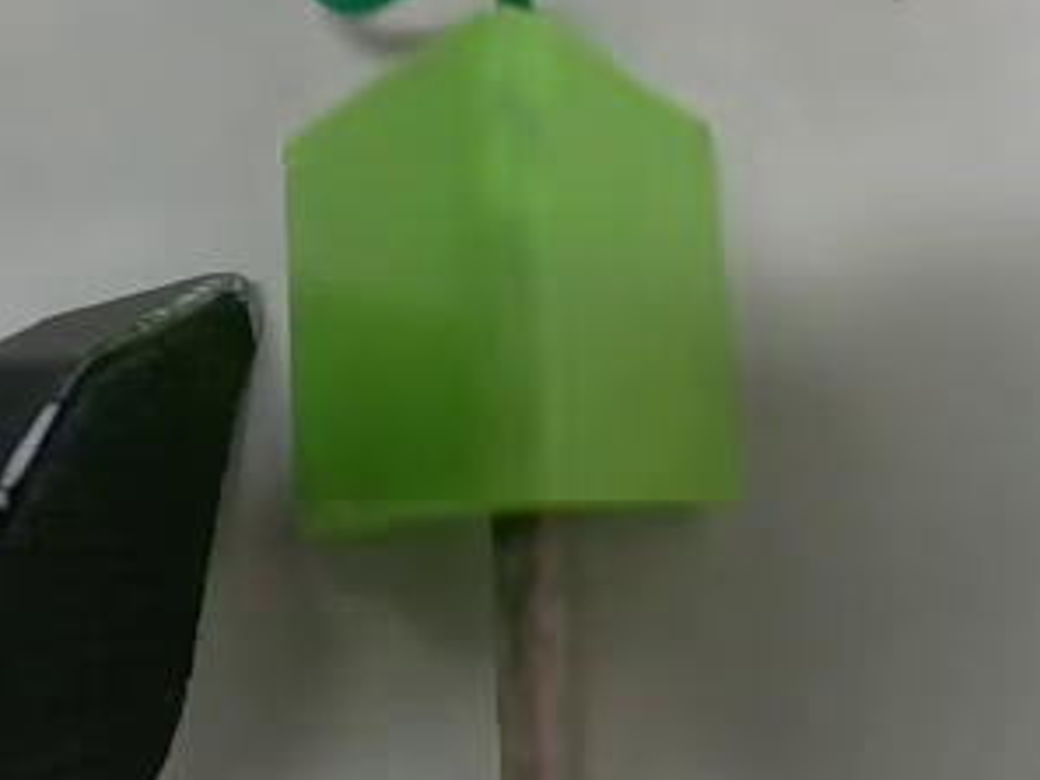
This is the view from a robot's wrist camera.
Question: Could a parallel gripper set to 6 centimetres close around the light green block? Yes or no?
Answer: yes

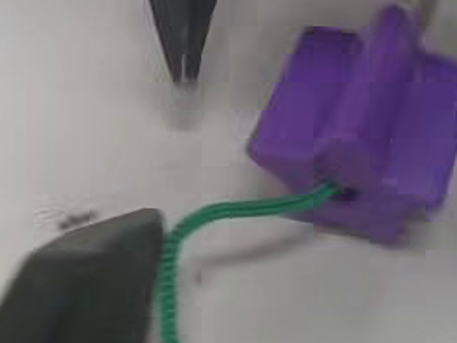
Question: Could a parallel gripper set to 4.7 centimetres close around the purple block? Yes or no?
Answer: yes

